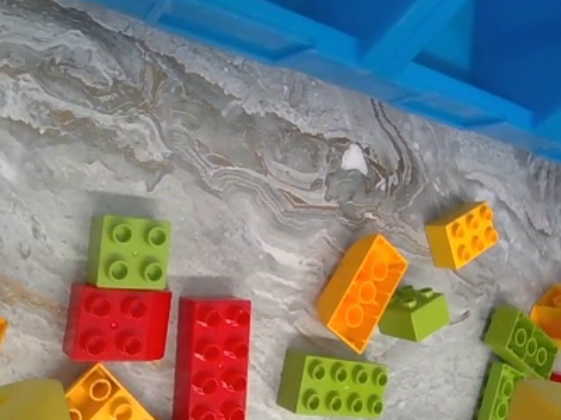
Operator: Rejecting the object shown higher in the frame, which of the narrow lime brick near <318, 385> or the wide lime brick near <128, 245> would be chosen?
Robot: the narrow lime brick
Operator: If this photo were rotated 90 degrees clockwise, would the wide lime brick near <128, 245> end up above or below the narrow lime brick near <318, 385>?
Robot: above
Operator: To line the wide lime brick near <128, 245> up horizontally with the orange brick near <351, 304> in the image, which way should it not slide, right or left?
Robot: left
